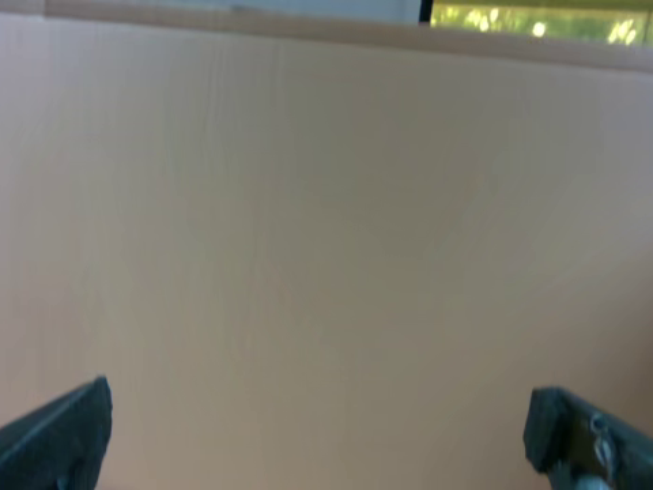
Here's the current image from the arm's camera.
[request] I need to know which is nearer the camera, pixel <78, 202> or pixel <557, 406>. Reply in plain English.
[reply] I'd say pixel <557, 406>.
[request] I'm checking: pixel <418, 191> further than 11 inches from the camera? (yes/no)
[reply] Yes
[request] If you measured straight from pixel <411, 180> to pixel <557, 406> with a ruler, what would you get? Reply in plain English.
[reply] 20.0 inches or so.
[request] How far does pixel <411, 180> lie from the point of view of this shot? Reply in plain English.
[reply] 22.7 inches, roughly.
[request] Looking at this photo, what's the depth of pixel <79, 112>? Reply in plain English.
[reply] 25.4 inches or so.
[request] How far is pixel <267, 335> located from pixel <79, 112>? Reply in plain English.
[reply] Straight line: 16.9 inches.
[request] camera to pixel <444, 349> distance pls
Reply in plain English.
[reply] Maybe 23.7 inches.
[request] Can you tell how far pixel <267, 335> is from the camera? Reply in plain English.
[reply] Pixel <267, 335> sits about 25.4 inches away.
